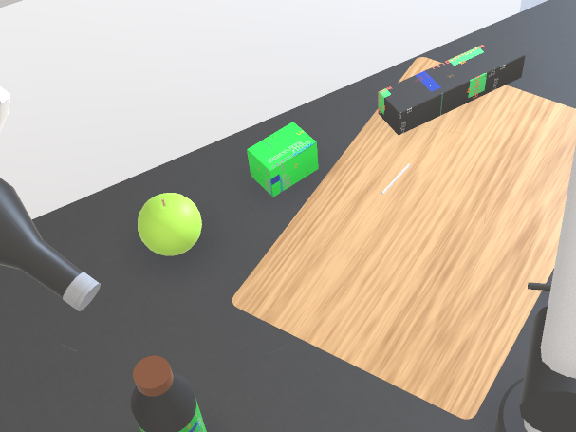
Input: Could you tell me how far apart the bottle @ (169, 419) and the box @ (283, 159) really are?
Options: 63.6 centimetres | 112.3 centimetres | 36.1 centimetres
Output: 36.1 centimetres
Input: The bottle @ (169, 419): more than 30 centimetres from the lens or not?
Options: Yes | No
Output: Yes
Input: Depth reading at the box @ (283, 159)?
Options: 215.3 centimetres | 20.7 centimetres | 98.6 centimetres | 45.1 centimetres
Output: 98.6 centimetres
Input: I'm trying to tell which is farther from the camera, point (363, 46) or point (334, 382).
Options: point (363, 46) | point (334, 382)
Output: point (363, 46)
